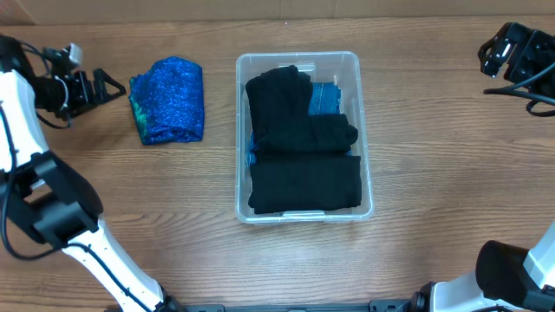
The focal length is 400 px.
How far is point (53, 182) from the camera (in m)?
0.510
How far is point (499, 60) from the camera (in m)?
0.505
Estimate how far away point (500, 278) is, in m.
0.446
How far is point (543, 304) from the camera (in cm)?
39.3
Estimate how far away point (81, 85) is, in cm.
74.3
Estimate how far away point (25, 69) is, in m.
0.621
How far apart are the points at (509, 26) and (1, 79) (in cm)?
70.0
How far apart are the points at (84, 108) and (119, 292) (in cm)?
35.9
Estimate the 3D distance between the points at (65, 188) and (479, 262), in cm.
54.6
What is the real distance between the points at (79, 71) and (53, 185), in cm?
31.4
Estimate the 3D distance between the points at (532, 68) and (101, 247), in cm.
63.3
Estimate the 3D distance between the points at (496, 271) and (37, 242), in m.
0.587
